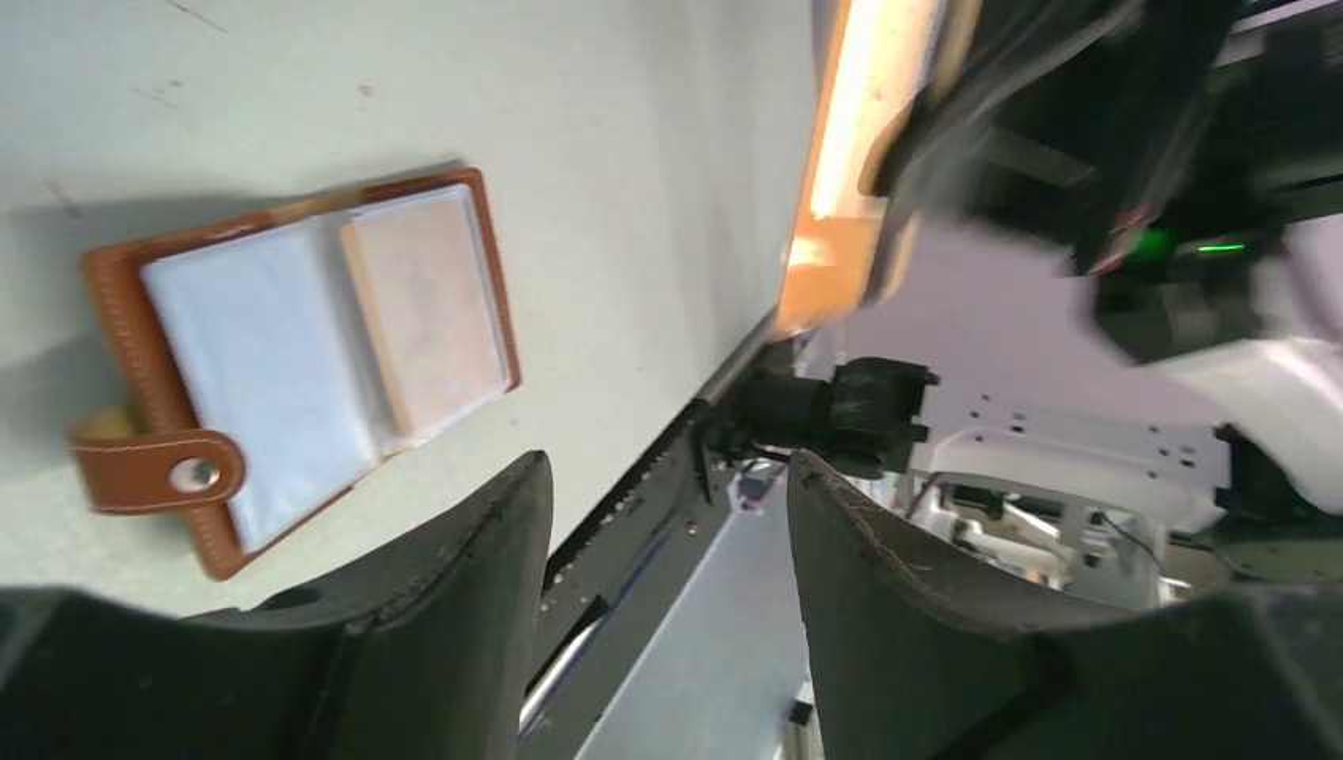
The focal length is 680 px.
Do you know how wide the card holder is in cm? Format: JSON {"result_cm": 10.2}
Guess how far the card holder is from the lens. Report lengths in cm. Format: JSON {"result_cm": 23.0}
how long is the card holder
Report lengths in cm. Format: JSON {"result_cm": 16.4}
